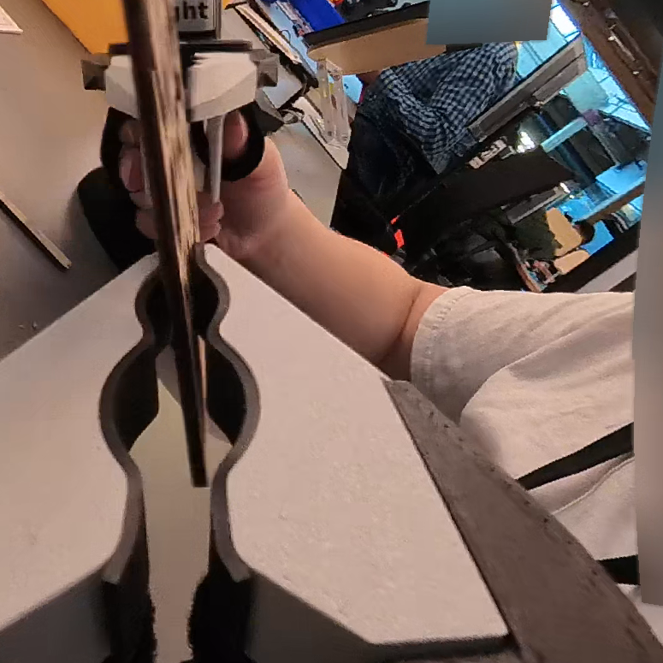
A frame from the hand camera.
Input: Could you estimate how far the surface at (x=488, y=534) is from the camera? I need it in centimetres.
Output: 8.0 cm.
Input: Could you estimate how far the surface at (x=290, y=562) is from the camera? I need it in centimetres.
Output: 7.2 cm.
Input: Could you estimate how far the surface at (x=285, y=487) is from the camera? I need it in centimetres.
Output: 8.1 cm.
